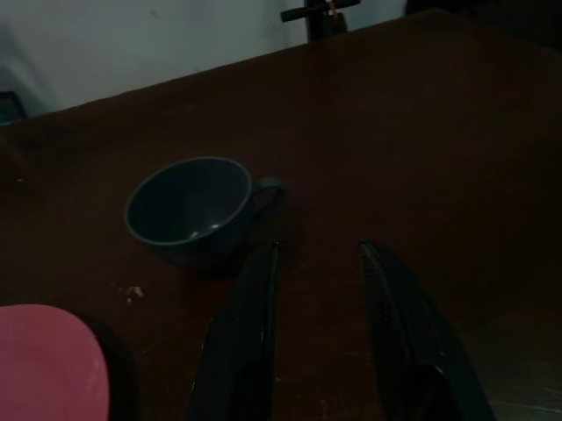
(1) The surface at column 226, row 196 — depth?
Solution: 31.1 cm
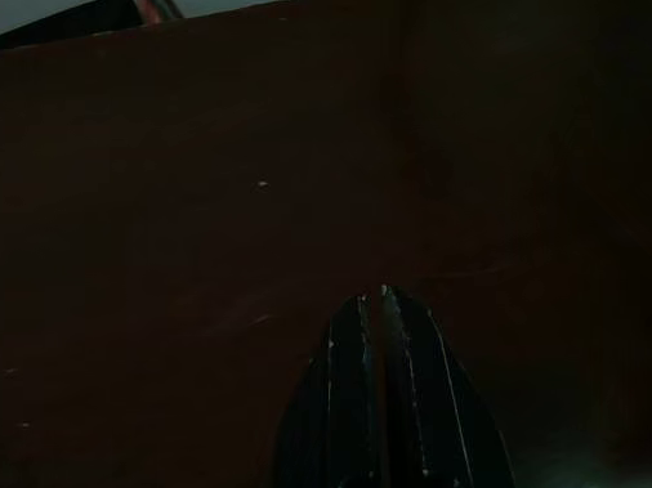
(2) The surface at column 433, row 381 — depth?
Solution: 7.9 cm
